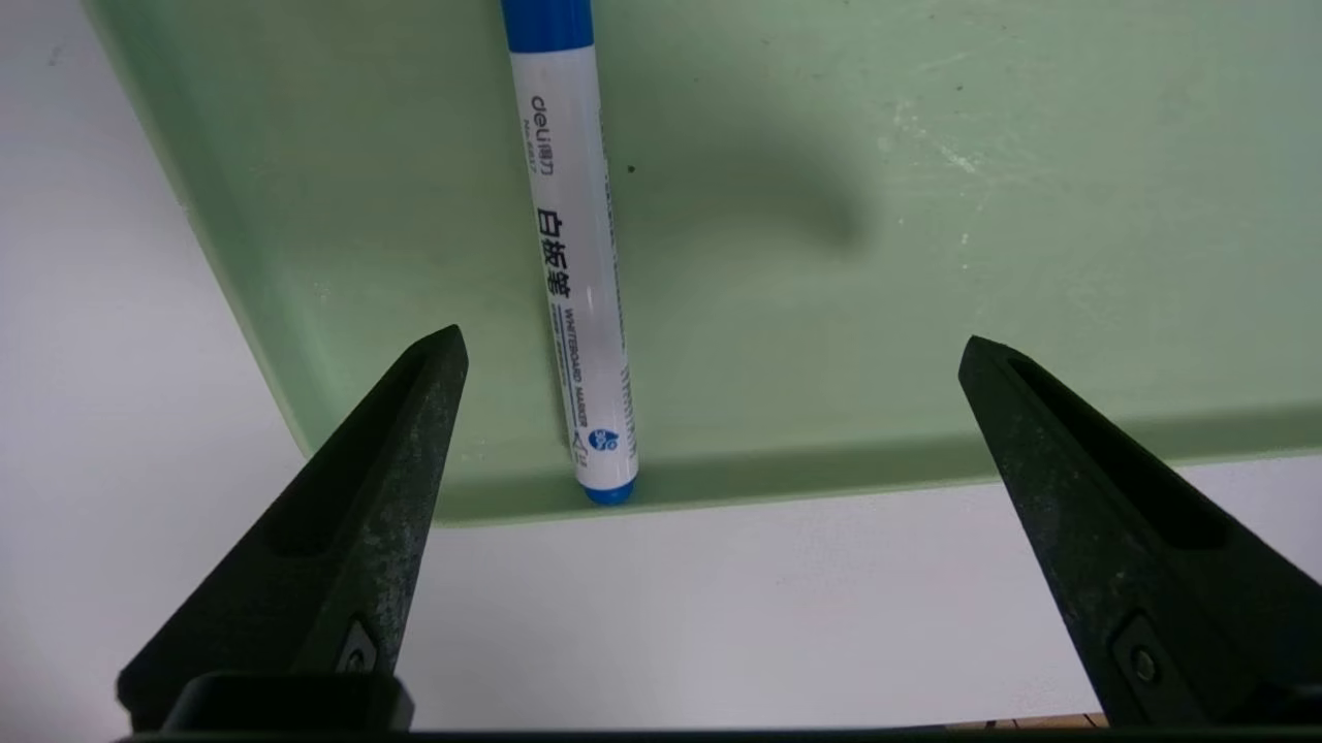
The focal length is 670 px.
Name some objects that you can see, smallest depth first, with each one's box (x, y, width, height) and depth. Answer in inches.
blue whiteboard marker: [502, 0, 135, 505]; 4.5 in
green tray: [89, 0, 1233, 524]; 5.7 in

